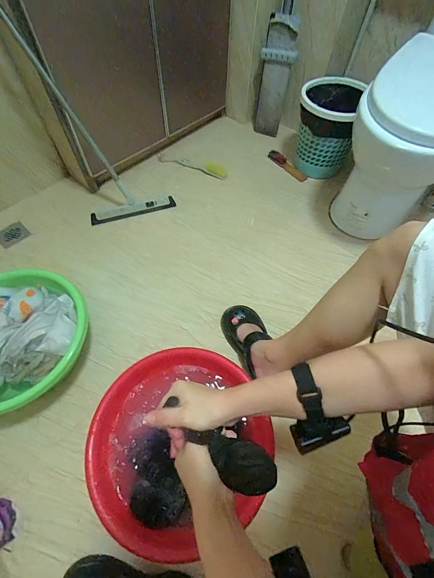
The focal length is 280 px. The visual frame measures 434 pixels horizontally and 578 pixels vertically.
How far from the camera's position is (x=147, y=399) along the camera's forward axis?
0.643m

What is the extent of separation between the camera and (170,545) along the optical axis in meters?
0.500

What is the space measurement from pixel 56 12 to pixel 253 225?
0.838 meters

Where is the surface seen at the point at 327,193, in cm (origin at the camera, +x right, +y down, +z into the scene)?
(42.8, -36.9, 107.8)

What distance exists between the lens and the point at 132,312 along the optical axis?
2.705ft

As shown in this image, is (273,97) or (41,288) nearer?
(41,288)

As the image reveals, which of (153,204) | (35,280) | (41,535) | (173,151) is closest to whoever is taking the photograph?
(41,535)

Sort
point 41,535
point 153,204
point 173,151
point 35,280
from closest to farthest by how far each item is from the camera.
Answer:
point 41,535 → point 35,280 → point 153,204 → point 173,151

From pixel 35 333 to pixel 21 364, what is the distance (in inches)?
2.89

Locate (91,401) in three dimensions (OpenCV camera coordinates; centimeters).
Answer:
(-31.8, 28.4, 70.3)

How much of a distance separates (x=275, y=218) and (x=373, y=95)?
1.511ft

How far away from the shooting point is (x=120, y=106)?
1.060 m

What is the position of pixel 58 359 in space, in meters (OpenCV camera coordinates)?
(-0.377, 0.169, 0.661)

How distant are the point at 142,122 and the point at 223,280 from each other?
2.462 feet

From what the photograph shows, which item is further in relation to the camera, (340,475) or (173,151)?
(173,151)

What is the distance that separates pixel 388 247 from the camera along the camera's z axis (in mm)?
440

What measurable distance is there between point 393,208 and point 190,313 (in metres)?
0.725

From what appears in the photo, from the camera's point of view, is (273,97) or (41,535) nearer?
(41,535)

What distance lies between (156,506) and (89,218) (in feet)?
2.919

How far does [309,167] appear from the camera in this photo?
1.097 m

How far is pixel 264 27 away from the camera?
95.7cm

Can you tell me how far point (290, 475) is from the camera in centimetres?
63.9

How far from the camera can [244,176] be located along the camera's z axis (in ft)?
3.698
